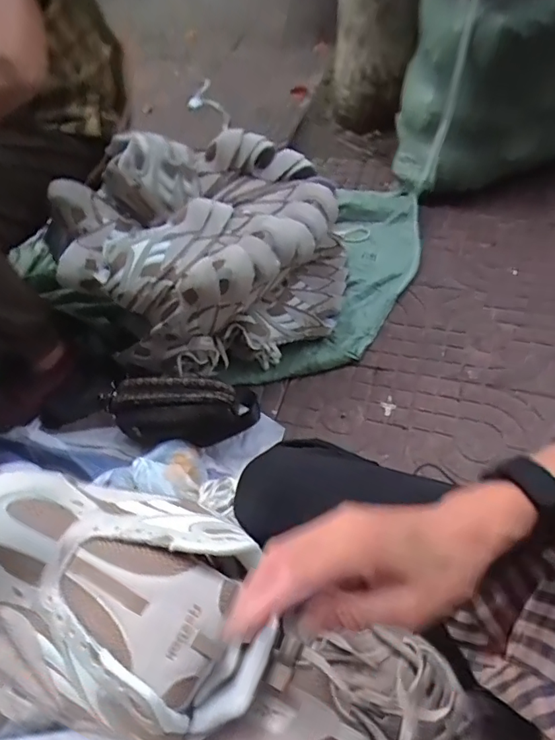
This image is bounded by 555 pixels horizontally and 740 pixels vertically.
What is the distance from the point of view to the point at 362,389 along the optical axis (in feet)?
3.25

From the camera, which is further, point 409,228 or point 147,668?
point 409,228

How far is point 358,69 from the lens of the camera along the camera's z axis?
1334 mm

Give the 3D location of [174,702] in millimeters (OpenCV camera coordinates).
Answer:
(-72, 231, 351)

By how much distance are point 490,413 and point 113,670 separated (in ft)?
2.56

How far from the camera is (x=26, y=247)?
4.340 ft

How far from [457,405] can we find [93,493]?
71.2 cm

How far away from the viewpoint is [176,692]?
352mm

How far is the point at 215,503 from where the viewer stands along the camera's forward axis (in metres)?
0.78

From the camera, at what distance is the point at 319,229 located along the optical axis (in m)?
0.88

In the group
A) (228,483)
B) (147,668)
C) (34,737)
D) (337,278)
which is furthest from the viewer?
(337,278)

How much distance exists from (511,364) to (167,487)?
681 millimetres

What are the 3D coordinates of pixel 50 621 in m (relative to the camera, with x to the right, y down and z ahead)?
(-0.164, 0.182, 0.364)

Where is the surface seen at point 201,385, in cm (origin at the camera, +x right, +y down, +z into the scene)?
(-13.2, 2.7, 87.3)

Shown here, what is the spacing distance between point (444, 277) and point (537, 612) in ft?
2.76

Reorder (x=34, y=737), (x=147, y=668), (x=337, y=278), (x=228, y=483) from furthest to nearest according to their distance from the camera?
(x=337, y=278) > (x=228, y=483) > (x=34, y=737) > (x=147, y=668)

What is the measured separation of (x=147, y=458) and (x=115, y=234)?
412 mm

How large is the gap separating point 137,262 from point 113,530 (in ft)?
1.78

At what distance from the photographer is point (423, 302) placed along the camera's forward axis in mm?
1077

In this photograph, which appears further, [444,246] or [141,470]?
[444,246]

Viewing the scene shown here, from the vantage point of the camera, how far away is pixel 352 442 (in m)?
0.95

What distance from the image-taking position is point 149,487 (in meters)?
0.83

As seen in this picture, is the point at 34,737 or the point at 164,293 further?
the point at 164,293
